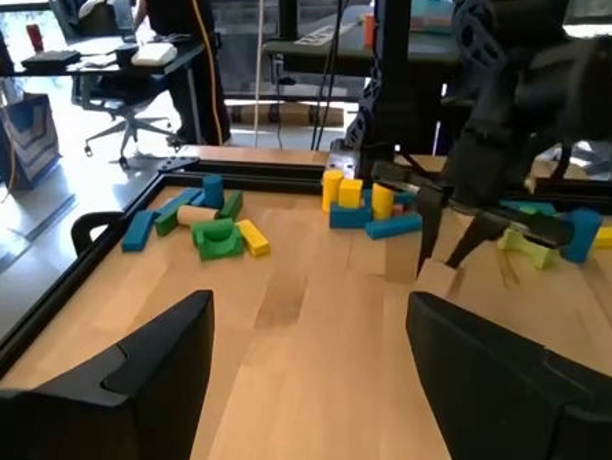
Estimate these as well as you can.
Q1. Estimate how far from the lens point x=398, y=343 is. (Unit: m)
A1. 0.474 meters.

Q2. Tell me if point x=257, y=386 is farther away than point x=149, y=265. Reply YES or NO.
A2. NO.

Q3. Where along the depth axis is point x=147, y=342, counting from the camera (m)?
A3. 0.073 meters.

Q4. Now find how far point x=582, y=196 is from point x=149, y=265. (Unit: m)
A4. 0.633 meters.

Q5. How far off is point x=18, y=168 from whoever took this picture (m)?
A5. 2.535 meters.

Q6. Which one's further back, point x=582, y=196 or point x=123, y=179?
A6. Point x=123, y=179.

